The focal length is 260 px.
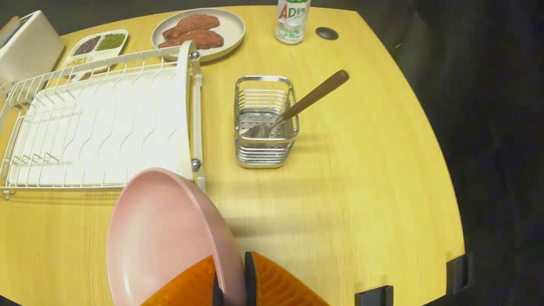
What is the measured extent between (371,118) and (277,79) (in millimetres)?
196

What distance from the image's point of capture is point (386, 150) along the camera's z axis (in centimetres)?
37.9

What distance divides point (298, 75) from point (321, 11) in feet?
1.043

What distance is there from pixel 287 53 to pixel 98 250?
1.665 ft

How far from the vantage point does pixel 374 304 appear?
0.249m

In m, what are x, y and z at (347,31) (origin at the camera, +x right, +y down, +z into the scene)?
(0.192, -0.337, 0.545)

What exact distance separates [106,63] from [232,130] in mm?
250

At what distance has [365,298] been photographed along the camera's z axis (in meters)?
0.253

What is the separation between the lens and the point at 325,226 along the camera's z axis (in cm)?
30.9

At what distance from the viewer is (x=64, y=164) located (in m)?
0.313

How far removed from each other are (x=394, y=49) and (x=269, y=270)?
3.147 ft

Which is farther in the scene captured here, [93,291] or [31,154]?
[31,154]

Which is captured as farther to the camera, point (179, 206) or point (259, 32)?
point (259, 32)

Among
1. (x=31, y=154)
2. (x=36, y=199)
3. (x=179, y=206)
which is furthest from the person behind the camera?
(x=31, y=154)

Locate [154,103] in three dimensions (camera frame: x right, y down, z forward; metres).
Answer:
(-0.190, -0.094, 0.382)

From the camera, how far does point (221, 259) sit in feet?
0.352

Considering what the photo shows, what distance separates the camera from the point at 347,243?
299 mm

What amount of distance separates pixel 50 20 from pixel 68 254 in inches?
28.49

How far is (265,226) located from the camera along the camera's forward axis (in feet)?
1.003

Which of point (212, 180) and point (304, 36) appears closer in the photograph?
point (212, 180)

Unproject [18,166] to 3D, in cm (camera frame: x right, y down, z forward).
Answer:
(-45.7, 2.8, 29.7)

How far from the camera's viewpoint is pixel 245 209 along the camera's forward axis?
12.42 inches

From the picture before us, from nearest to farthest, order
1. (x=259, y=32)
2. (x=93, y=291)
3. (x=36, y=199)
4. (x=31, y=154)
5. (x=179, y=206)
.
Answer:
(x=179, y=206), (x=93, y=291), (x=36, y=199), (x=31, y=154), (x=259, y=32)
